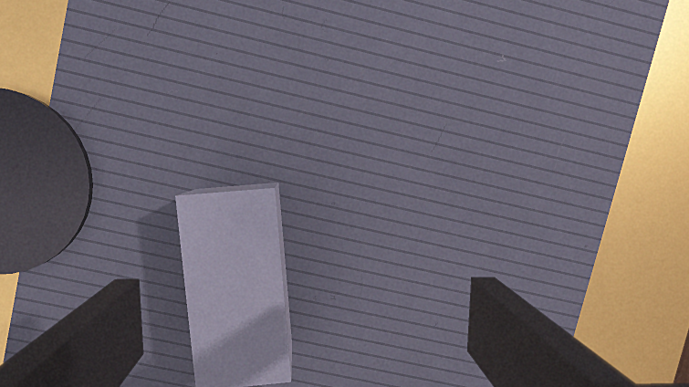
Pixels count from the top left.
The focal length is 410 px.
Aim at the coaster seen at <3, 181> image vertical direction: up
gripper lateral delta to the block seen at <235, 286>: left 0.034 m
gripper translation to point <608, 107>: right 0.174 m, up 0.068 m and forward 0.124 m
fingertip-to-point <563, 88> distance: 0.208 m
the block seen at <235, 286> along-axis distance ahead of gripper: 0.074 m
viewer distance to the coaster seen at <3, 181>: 0.220 m
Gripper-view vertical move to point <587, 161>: up
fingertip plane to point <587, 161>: 0.122 m
